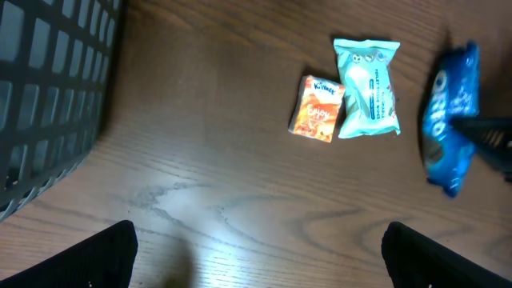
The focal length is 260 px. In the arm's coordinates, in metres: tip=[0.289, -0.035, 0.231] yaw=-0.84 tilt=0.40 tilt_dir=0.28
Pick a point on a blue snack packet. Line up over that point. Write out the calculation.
Blue snack packet: at (449, 149)
Where the gripper would land: (223, 152)
Error right in the picture ≈ 0.298 m
Error up in the picture ≈ 0.004 m
Picture right, in the arm's axes = (cos(yaw), sin(yaw)) = (cos(-0.84), sin(-0.84)) = (0.667, -0.745)
Picture up, in the arm's axes = (-sin(yaw), cos(yaw)) = (0.745, 0.667)
Move = error right × picture right + error up × picture up = 0.298 × (0.667, -0.745) + 0.004 × (0.745, 0.667) = (0.202, -0.219) m
New position = tip + move = (0.289, -0.035) + (0.202, -0.219) = (0.491, -0.254) m
Length of the move = √(0.202² + (-0.219)²) = 0.298 m
Lined up before the move (within 0.02 m)? 0.298 ≥ 0.02, so no
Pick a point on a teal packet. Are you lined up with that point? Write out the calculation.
Teal packet: at (365, 56)
Where the gripper would land: (223, 152)
Error right in the picture ≈ 0.168 m
Error up in the picture ≈ 0.118 m
Picture right, in the arm's axes = (cos(yaw), sin(yaw)) = (cos(-0.84), sin(-0.84)) = (0.667, -0.745)
Picture up, in the arm's axes = (-sin(yaw), cos(yaw)) = (0.745, 0.667)
Move = error right × picture right + error up × picture up = 0.168 × (0.667, -0.745) + 0.118 × (0.745, 0.667) = (0.200, -0.046) m
New position = tip + move = (0.289, -0.035) + (0.200, -0.046) = (0.489, -0.081) m
Length of the move = √(0.200² + (-0.046)²) = 0.205 m
Lined up (within 0.02 m)? 0.205 ≥ 0.02, so no
